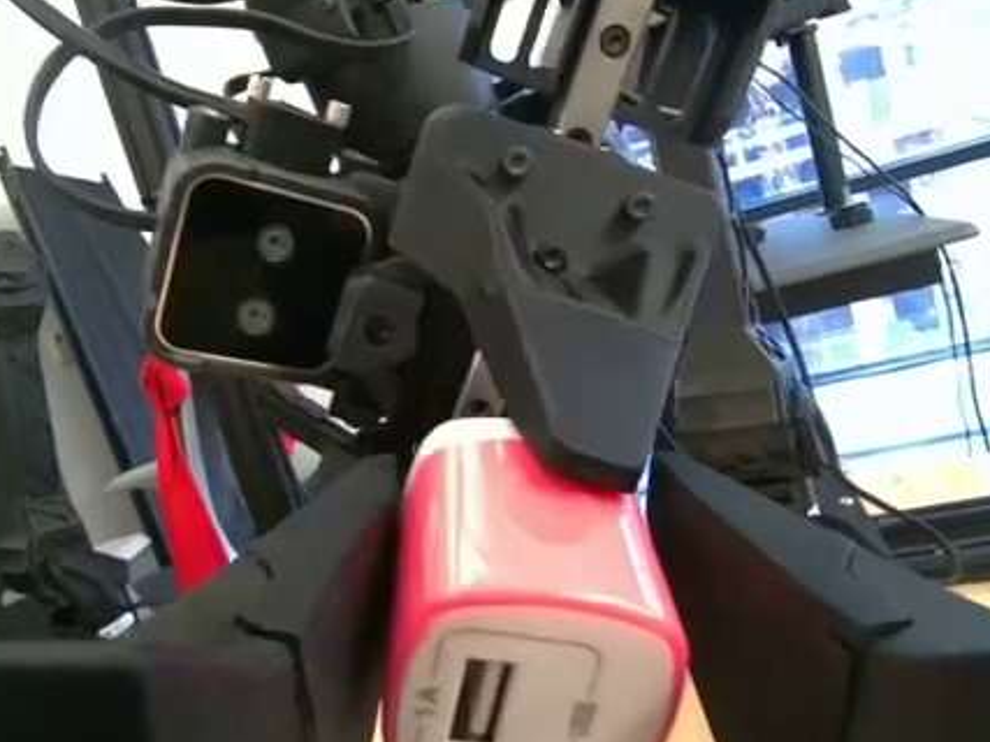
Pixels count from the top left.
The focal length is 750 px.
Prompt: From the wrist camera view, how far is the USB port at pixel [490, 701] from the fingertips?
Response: ~40mm

